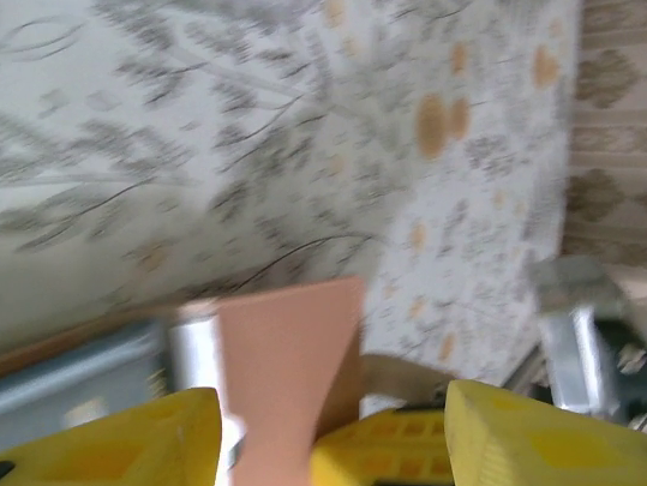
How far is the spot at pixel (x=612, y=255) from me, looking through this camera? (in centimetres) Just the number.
59.1
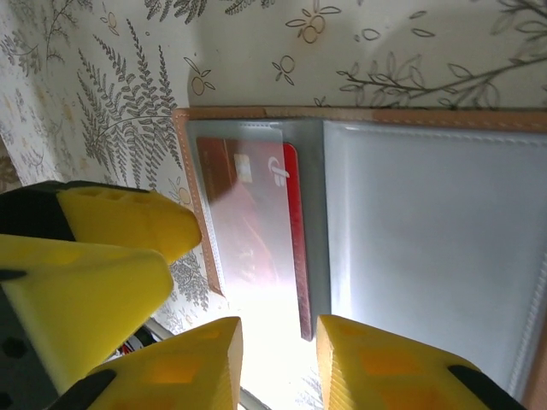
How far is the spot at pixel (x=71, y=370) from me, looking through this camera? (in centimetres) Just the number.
8.7
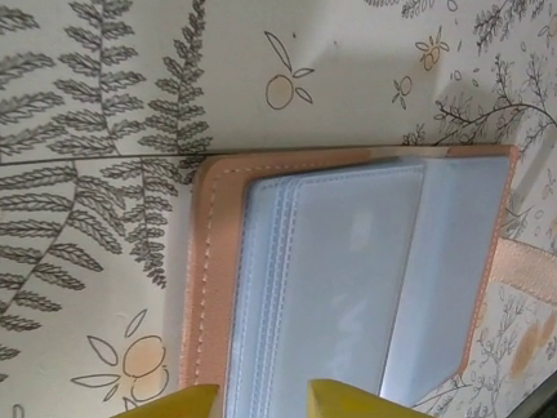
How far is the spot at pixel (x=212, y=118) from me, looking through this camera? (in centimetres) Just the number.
10.5
